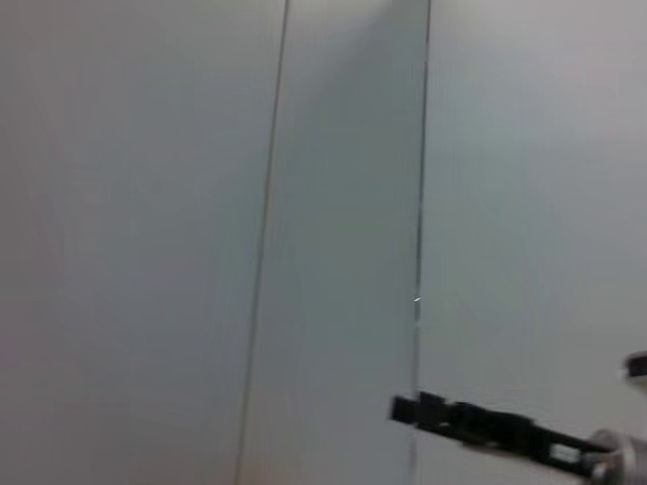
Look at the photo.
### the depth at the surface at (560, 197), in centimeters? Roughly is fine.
93 centimeters

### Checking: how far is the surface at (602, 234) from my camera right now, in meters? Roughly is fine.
0.89 meters

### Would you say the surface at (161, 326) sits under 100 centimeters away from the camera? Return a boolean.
true

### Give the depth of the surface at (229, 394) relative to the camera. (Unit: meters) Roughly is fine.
0.62 meters

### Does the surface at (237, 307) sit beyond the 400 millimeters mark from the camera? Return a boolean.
true

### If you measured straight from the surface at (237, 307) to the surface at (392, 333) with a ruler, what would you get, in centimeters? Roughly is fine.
36 centimeters

